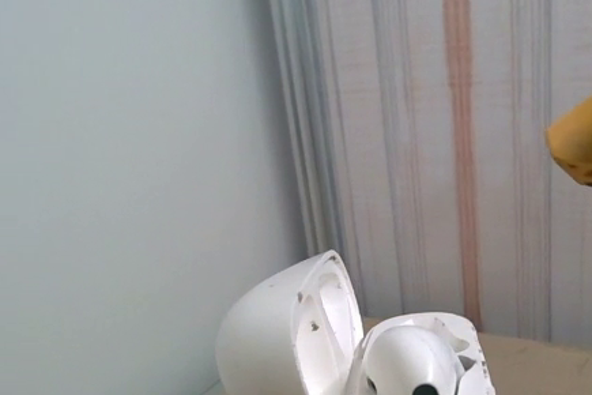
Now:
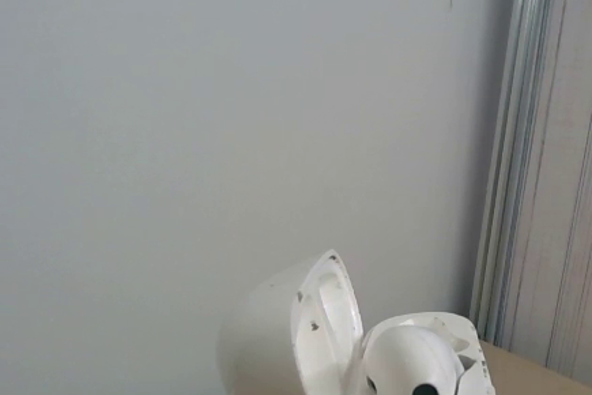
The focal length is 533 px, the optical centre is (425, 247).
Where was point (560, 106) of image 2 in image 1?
[343, 49]
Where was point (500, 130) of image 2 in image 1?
[288, 87]
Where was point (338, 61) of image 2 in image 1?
[50, 50]
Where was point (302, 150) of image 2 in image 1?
[40, 168]
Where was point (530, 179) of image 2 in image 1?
[335, 132]
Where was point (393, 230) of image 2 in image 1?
[199, 227]
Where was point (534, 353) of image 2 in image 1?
[389, 308]
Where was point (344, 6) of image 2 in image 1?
out of view
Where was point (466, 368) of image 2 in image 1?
on the gripper
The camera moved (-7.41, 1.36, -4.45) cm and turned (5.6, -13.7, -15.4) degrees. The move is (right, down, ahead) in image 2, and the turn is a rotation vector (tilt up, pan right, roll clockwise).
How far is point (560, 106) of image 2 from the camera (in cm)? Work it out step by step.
Match in image 1: (343, 49)
Lens distortion: small
Without the rotation = (343, 49) rotated by (-5.6, 13.7, 15.4) degrees = (517, 108)
Disparity in x = 517 - 560 = -43 px
Pixels from centre = 517 - 425 = 92 px
Depth = (focal length * move right - pixels from centre * move ahead) / disparity = (533 * (-7.41) - 92 * (-4.45)) / (-43) = (-3949.53 - (-409.4)) / (-43) = -3540.13 / (-43) = 82.3 cm
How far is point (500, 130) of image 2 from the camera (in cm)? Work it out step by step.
Match in image 1: (288, 87)
Lens distortion: small
Without the rotation = (288, 87) rotated by (-5.6, 13.7, 15.4) degrees = (457, 133)
Disparity in x = 457 - 500 = -43 px
Pixels from centre = 457 - 425 = 32 px
Depth = (focal length * move right - pixels from centre * move ahead) / disparity = (533 * (-7.41) - 32 * (-4.45)) / (-43) = (-3949.53 - (-142.4)) / (-43) = -3807.13 / (-43) = 88.5 cm
